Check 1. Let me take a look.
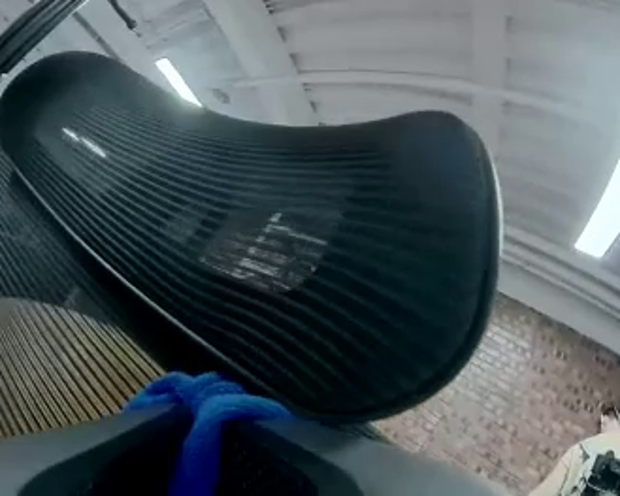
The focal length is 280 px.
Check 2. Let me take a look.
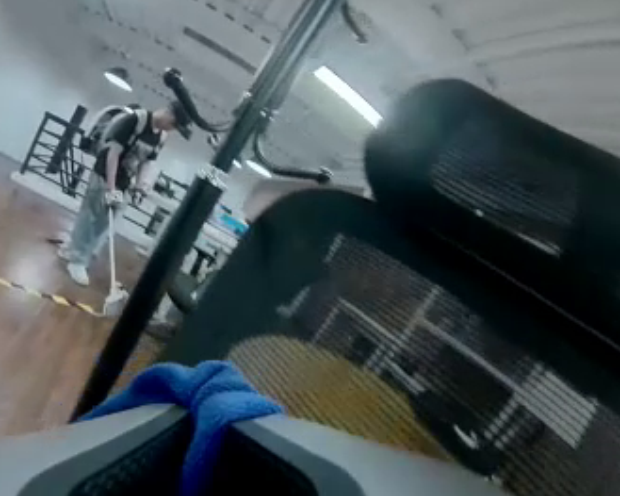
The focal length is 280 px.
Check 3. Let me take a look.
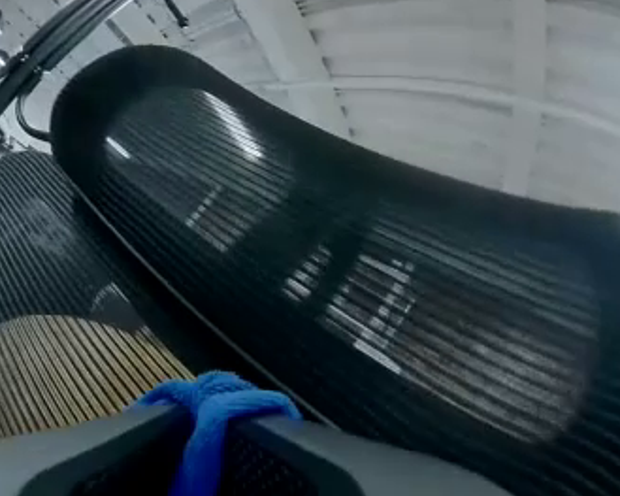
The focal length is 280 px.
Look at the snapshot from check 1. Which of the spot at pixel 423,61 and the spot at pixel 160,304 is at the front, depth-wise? The spot at pixel 160,304
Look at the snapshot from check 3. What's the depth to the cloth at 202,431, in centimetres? 8 cm
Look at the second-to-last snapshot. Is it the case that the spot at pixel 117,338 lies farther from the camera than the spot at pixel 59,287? Nope
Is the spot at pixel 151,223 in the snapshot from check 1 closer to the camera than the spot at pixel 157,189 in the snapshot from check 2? Yep
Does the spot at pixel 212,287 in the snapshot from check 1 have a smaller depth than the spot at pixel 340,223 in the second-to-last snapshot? Yep
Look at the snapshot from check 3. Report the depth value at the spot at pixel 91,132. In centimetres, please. 15 cm
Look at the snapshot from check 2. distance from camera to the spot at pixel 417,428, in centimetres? 17 cm
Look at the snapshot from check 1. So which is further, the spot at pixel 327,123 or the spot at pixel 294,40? The spot at pixel 327,123
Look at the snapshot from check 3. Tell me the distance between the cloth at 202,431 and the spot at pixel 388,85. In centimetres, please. 256 cm
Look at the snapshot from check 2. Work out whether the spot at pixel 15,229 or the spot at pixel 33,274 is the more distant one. The spot at pixel 15,229
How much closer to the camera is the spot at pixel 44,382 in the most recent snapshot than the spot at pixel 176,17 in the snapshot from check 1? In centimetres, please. 213 cm
